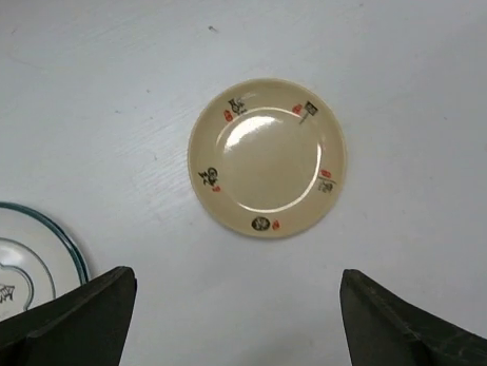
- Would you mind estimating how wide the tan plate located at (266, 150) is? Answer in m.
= 0.154
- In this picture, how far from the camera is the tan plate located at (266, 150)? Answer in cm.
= 40.8
